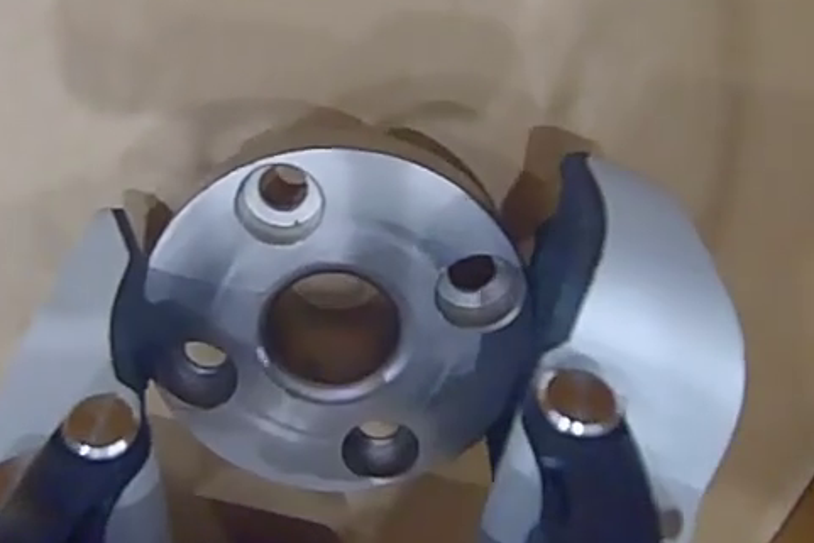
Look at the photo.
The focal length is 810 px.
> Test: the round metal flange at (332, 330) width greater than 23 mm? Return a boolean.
True
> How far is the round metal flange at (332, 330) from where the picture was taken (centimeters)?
11.4 cm
